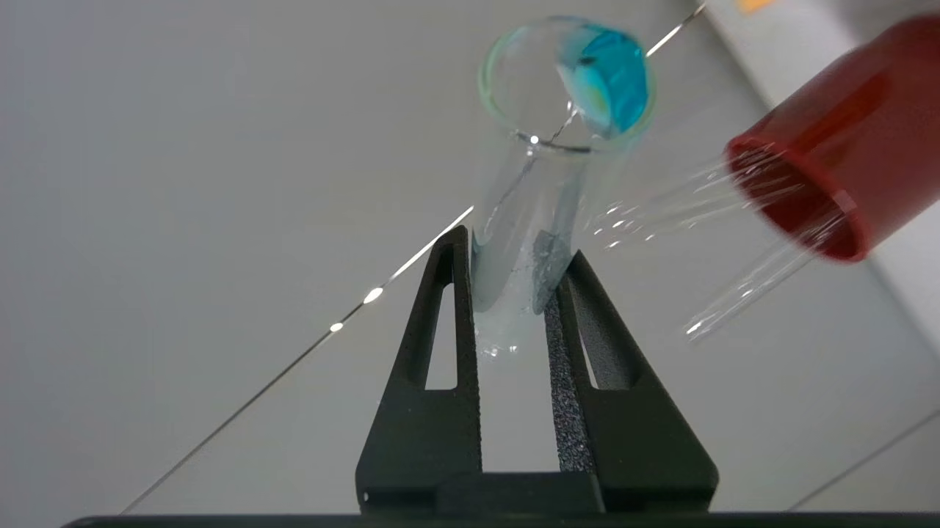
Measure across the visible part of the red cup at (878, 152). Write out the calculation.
True span: about 7.6 cm
Edge pixels: (818, 74), (923, 210)
Span in pixels = sqrt((923 - 818)^2 + (210 - 74)^2) = 172 px
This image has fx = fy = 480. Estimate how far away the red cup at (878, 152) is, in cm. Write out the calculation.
Depth = focal length * true span / span in pixels = 480 * 7.6 / 172 = 21.2 cm
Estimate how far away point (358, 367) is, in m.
0.423
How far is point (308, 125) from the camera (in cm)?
37.1
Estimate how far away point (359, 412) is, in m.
0.434
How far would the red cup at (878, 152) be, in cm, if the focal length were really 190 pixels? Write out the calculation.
Depth = focal length * true span / span in pixels = 190 * 7.6 / 172 = 8.4 cm
